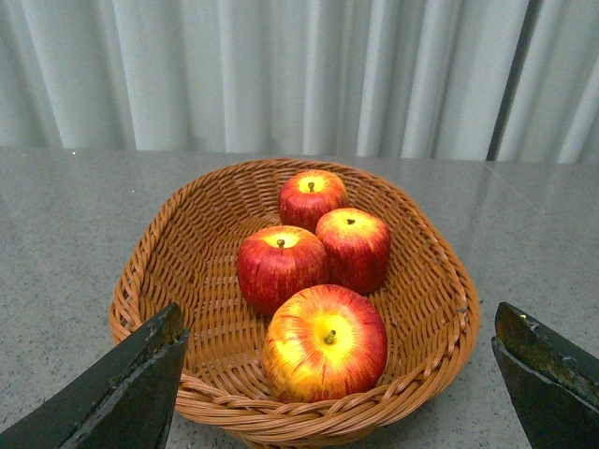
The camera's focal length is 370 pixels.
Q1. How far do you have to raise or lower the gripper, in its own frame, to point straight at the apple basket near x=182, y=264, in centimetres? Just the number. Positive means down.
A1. 11.6

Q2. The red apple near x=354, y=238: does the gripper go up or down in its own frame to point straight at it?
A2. down

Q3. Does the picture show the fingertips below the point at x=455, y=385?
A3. no

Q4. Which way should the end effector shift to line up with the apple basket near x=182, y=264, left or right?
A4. left

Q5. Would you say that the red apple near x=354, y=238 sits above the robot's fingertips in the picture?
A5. yes

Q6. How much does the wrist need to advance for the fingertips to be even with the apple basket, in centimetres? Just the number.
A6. 18.6

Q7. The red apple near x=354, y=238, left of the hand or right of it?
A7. right

